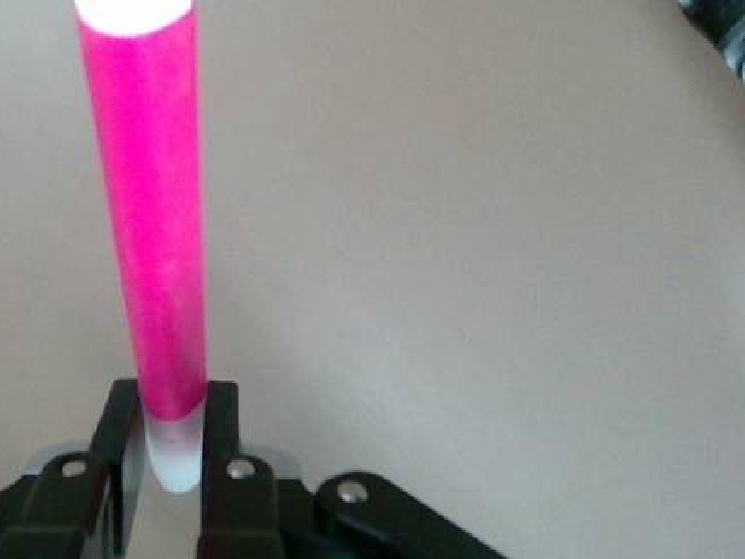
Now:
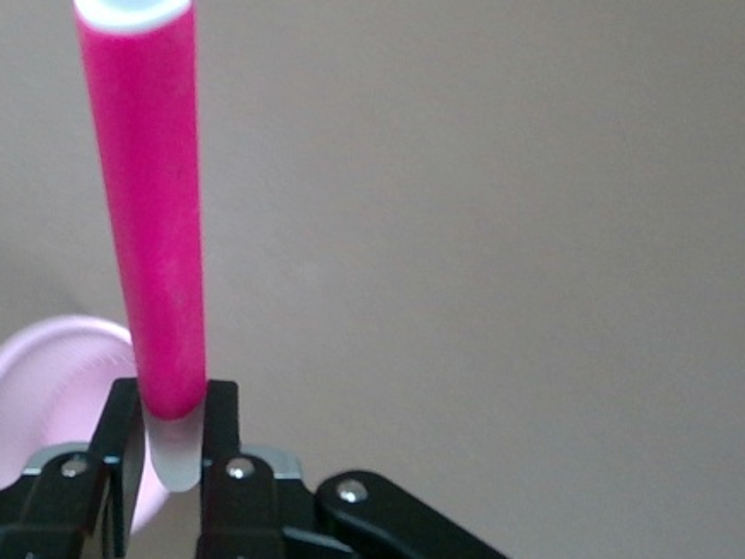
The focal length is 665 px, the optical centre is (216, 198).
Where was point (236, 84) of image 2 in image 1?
out of view
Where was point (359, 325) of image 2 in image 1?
out of view
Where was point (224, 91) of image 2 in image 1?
out of view
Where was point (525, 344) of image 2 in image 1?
hidden
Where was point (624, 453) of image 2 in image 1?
hidden
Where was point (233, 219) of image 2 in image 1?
out of view
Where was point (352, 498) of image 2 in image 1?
on the gripper
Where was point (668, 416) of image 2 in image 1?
[236, 254]
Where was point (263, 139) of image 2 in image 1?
out of view
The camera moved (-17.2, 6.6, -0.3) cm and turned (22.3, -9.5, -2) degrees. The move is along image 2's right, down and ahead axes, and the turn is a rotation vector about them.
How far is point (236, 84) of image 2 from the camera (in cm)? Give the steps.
In image 1: out of view, so can't triangulate
Depth by eye: about 43.4 cm
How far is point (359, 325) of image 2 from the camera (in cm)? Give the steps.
In image 1: out of view, so can't triangulate
Depth by eye: about 37.7 cm
